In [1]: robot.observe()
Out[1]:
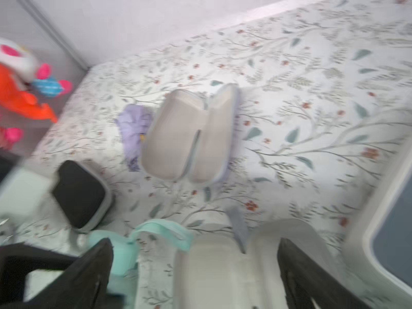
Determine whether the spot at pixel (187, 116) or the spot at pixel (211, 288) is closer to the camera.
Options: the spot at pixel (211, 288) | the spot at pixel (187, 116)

the spot at pixel (211, 288)

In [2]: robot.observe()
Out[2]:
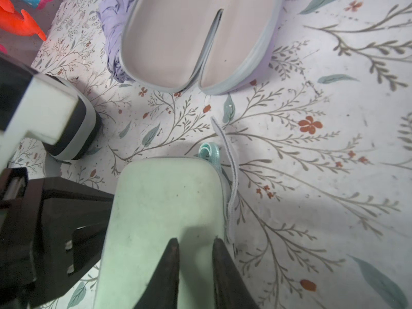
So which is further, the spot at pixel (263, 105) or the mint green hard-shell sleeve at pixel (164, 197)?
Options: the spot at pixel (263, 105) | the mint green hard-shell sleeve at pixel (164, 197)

the spot at pixel (263, 105)

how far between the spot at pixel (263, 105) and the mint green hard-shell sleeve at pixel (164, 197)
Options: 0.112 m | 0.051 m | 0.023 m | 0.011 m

0.112 m

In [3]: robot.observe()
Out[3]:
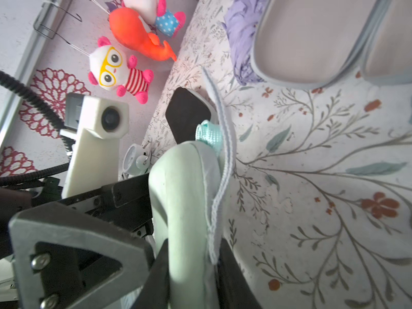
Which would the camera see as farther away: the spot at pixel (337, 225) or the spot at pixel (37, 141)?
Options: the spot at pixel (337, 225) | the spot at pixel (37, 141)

the spot at pixel (37, 141)

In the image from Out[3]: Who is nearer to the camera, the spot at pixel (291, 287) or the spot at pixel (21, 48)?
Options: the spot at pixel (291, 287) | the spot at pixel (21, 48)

the spot at pixel (291, 287)

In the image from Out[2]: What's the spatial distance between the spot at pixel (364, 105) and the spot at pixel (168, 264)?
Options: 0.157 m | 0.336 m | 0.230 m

0.157 m

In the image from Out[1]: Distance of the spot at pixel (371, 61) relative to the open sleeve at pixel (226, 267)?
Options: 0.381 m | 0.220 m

0.381 m

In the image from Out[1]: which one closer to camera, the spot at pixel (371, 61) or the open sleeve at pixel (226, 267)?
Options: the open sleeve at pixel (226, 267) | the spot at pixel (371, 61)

the open sleeve at pixel (226, 267)

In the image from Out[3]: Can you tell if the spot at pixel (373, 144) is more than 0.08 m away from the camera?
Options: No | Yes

Yes

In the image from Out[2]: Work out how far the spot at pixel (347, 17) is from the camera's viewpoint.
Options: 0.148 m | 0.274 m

0.148 m

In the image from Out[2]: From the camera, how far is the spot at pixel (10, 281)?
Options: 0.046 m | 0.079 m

0.079 m

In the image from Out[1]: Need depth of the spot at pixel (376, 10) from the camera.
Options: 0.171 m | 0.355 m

0.355 m

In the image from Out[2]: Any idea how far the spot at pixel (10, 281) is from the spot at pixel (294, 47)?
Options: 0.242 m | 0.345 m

0.242 m

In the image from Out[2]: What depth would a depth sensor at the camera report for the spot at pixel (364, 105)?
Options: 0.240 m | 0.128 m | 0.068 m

0.128 m

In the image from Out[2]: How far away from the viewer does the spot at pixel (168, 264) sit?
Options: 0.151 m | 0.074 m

0.074 m

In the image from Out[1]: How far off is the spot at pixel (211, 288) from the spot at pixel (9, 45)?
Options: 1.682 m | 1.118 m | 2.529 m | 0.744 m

0.744 m

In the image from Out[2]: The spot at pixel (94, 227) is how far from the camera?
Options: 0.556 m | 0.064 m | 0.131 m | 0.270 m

0.131 m

